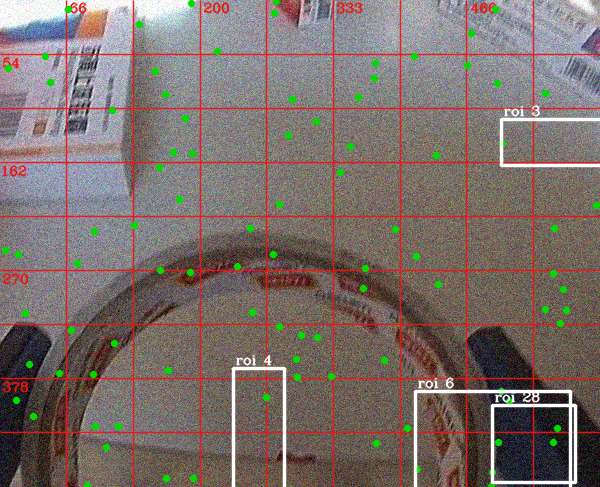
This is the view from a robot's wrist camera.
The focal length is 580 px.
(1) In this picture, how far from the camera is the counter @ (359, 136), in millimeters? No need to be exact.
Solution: 253 mm
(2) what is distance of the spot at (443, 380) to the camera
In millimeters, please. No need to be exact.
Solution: 104 mm
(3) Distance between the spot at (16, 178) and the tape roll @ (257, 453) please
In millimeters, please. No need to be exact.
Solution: 132 mm
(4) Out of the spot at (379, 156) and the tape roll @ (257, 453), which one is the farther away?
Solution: the spot at (379, 156)
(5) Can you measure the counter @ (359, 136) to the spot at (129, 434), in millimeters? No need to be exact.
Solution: 159 mm
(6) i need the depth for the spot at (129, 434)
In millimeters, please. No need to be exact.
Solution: 165 mm
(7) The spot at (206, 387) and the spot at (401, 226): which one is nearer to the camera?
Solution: the spot at (206, 387)
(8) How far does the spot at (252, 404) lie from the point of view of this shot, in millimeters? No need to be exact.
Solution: 176 mm
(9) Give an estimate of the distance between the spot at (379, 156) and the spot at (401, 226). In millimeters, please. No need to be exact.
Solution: 38 mm
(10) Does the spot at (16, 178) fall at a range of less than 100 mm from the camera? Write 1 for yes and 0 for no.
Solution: 0
